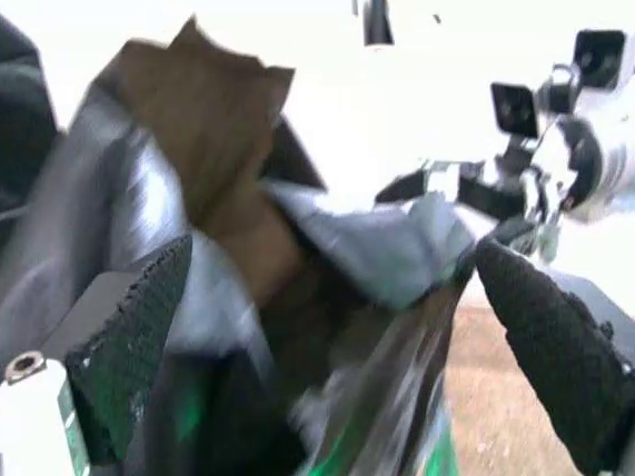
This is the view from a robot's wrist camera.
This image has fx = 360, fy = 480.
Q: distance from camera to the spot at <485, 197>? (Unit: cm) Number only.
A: 32.9
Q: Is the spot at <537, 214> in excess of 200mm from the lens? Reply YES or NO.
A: YES.
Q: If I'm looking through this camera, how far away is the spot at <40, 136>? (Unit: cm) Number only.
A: 39.6
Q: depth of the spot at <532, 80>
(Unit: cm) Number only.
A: 29.5
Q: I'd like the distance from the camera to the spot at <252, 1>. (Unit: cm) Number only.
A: 92.3
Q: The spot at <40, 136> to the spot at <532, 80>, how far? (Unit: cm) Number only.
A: 49.9
